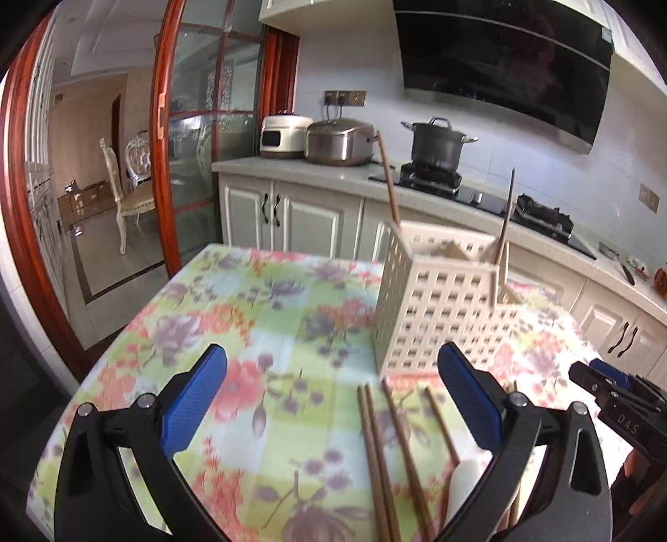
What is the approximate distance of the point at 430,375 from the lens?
10.46 inches

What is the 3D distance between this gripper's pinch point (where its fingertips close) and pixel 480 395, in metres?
0.079

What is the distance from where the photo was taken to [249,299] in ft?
1.178

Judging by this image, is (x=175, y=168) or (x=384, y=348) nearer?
(x=384, y=348)

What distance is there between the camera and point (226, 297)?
0.358m

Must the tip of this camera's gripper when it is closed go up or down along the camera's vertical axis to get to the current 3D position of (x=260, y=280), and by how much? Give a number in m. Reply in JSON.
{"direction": "up", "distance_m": 0.025}

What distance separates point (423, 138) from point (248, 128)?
108.8 cm

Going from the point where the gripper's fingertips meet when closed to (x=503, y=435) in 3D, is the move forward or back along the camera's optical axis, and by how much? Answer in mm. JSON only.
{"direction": "back", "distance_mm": 78}

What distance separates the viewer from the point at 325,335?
0.314m

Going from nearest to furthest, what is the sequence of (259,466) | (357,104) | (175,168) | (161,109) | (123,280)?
(259,466)
(161,109)
(175,168)
(357,104)
(123,280)

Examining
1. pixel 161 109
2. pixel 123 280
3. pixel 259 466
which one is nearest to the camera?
pixel 259 466

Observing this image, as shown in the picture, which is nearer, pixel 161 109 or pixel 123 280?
pixel 161 109

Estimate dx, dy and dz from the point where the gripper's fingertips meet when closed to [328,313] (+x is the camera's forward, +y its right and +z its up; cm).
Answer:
(22.2, -0.5, -1.9)

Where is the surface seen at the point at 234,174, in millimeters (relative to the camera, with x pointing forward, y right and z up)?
(1029, -436, 443)

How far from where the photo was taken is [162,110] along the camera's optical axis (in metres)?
0.785

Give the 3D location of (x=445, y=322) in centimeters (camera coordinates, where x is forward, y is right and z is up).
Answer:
(21.9, 10.4, -4.5)

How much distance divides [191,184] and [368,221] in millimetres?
990

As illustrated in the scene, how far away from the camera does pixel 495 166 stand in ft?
3.072

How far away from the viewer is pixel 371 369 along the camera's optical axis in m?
0.272

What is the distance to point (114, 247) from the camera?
196.2 centimetres

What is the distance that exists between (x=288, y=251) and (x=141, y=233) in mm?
2329

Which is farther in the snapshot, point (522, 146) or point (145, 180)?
point (145, 180)

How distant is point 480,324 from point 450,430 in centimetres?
11.1

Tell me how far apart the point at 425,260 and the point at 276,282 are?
27.2 cm

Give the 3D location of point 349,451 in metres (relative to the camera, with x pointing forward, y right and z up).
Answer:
(0.186, 0.015, -0.155)

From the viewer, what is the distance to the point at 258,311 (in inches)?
13.44

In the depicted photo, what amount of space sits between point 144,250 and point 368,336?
245.5 cm
